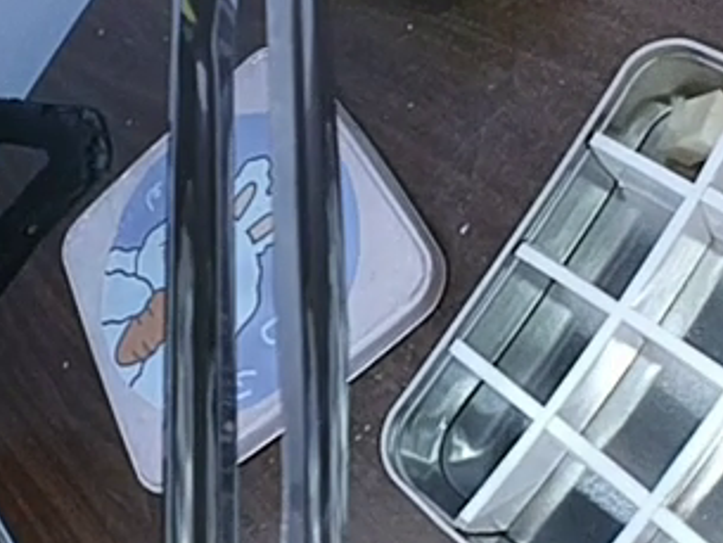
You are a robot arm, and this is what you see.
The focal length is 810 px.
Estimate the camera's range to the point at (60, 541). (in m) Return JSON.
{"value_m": 0.404}
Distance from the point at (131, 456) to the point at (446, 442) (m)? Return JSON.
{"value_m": 0.178}
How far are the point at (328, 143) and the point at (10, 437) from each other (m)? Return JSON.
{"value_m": 0.426}
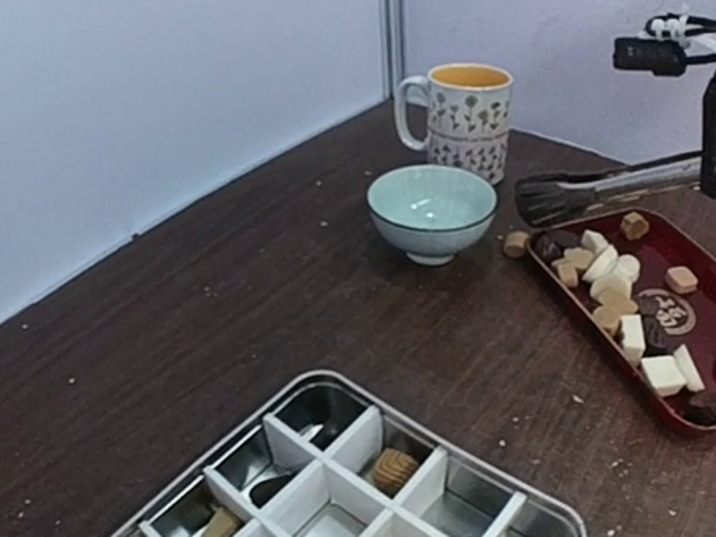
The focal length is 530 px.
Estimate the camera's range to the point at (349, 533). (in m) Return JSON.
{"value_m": 0.267}
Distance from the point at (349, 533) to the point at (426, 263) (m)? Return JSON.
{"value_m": 0.258}
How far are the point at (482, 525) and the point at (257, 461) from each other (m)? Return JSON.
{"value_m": 0.133}
